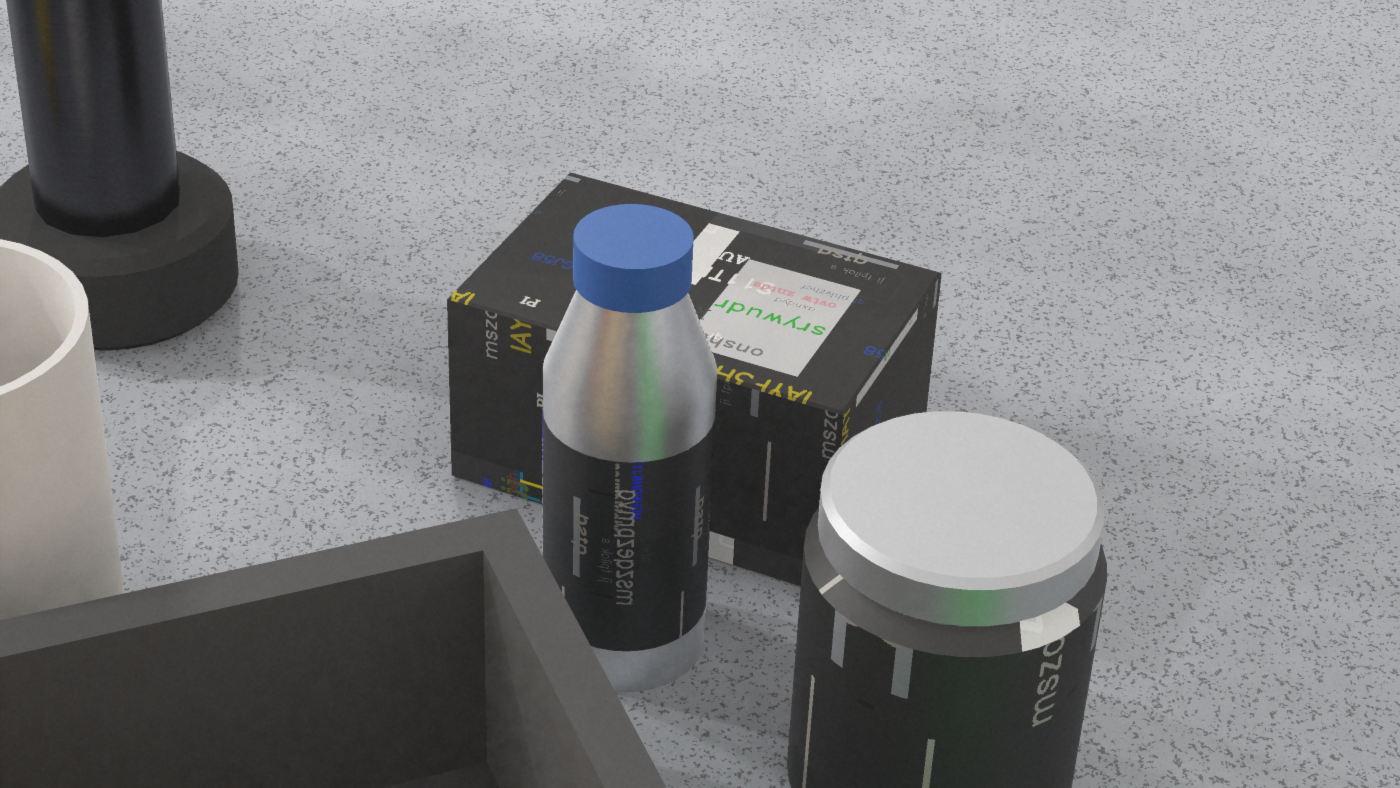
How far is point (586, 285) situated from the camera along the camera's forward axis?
63.6 centimetres

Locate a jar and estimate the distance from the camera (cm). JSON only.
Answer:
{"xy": [947, 609], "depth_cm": 59.4}

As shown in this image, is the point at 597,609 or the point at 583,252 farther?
the point at 597,609

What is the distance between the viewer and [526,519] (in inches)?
29.87

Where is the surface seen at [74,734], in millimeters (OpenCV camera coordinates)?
(-150, 81, 614)

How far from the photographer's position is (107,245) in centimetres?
80.5

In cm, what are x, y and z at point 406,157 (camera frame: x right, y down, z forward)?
(-10.5, -8.5, 92.2)

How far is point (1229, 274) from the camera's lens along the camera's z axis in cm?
87.9

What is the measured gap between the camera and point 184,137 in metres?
0.928

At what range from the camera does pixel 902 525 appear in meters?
0.605

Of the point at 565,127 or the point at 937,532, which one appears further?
the point at 565,127

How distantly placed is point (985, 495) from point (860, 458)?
3.2 centimetres

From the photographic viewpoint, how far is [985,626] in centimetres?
59.9

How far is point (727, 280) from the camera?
2.450ft

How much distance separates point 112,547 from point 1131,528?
297 mm

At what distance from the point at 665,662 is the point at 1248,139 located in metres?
0.373

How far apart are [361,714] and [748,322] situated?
16.4 cm

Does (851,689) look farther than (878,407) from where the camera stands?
No
